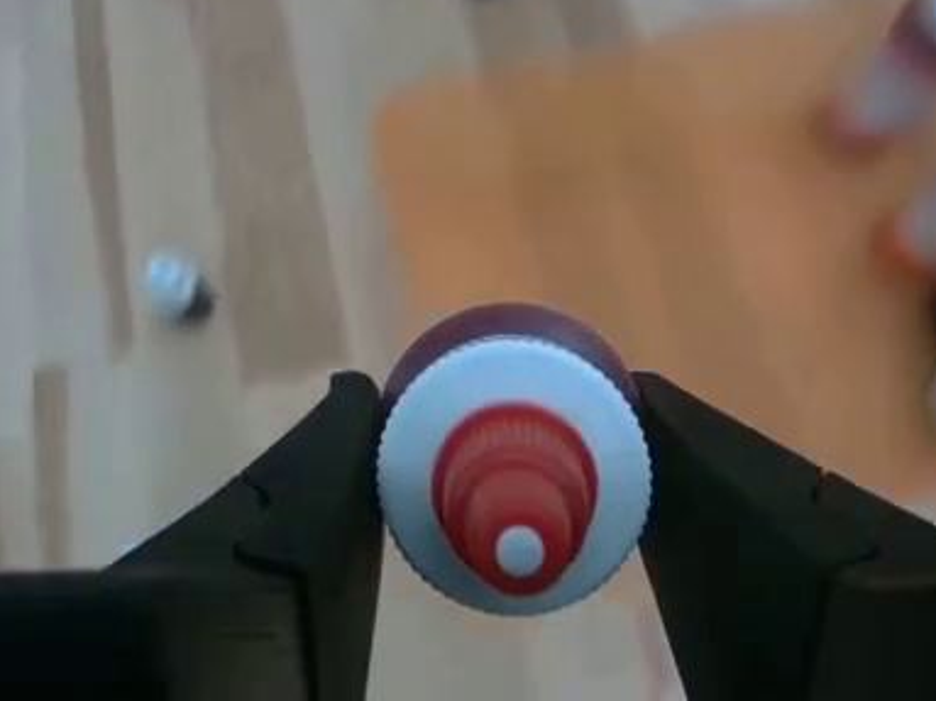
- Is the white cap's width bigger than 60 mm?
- No
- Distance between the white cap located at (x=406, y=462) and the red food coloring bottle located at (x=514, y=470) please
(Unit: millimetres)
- About 12 mm
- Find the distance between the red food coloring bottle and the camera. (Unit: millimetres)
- About 74 mm
